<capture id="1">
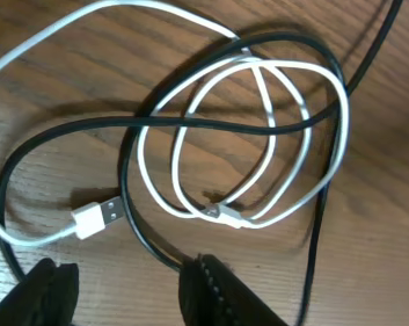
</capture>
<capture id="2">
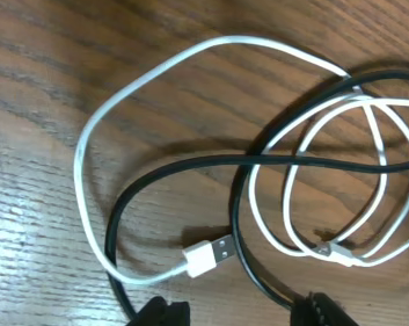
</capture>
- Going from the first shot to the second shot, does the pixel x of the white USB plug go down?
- No.
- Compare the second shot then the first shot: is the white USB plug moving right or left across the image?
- Left.
